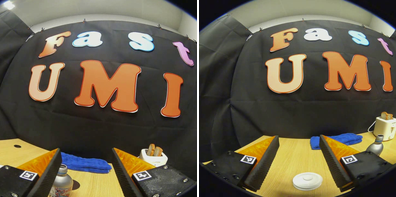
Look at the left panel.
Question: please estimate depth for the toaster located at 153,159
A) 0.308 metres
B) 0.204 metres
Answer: A

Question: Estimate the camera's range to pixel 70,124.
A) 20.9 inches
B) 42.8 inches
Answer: A

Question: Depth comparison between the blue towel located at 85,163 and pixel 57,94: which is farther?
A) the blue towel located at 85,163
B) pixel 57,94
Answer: B

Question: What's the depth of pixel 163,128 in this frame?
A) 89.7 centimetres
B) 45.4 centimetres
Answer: B

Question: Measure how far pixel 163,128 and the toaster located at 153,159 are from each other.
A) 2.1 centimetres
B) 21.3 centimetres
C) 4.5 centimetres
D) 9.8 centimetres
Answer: B

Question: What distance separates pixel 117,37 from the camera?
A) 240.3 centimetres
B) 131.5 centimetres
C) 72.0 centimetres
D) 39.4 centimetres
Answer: C

